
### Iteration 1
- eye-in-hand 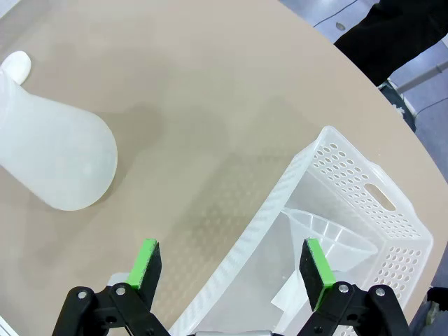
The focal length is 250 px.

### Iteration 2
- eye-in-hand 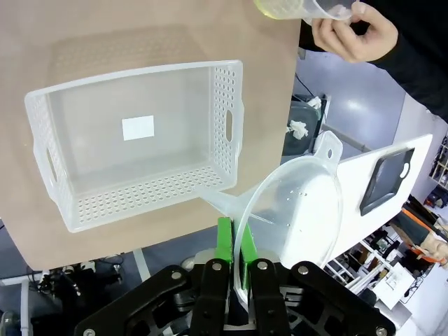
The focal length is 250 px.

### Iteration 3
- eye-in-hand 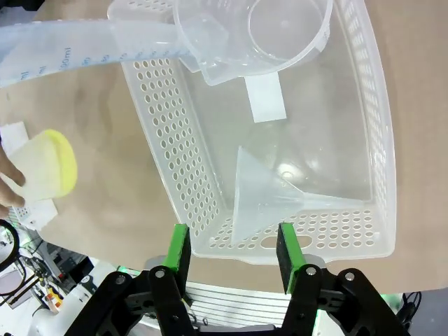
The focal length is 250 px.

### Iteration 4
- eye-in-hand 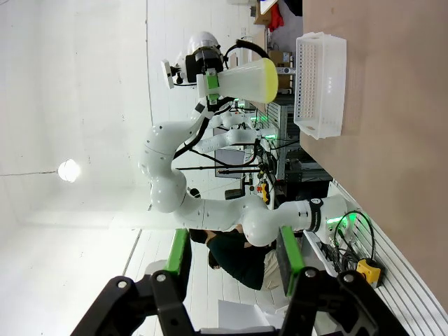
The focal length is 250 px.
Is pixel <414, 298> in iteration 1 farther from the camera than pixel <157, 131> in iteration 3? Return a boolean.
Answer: True
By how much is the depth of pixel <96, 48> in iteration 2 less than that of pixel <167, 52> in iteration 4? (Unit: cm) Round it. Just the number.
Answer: 367
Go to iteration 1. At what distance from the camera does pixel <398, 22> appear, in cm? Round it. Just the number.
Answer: 59
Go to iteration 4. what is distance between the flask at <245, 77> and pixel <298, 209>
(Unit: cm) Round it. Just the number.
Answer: 54
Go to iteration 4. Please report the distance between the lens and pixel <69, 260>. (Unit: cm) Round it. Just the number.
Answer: 279
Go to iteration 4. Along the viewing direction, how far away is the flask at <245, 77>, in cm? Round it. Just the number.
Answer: 52
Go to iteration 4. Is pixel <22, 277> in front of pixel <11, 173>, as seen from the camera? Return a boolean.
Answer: True
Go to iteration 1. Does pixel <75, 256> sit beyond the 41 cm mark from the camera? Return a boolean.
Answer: False
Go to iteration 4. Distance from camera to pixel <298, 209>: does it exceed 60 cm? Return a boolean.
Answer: True
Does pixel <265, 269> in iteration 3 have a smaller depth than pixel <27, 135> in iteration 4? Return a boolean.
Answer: True
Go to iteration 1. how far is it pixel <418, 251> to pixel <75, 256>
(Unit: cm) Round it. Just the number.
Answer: 41
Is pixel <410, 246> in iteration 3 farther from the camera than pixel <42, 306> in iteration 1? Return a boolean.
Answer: True
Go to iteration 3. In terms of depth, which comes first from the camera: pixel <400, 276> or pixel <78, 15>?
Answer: pixel <400, 276>
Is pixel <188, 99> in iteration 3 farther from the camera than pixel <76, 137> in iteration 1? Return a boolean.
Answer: True
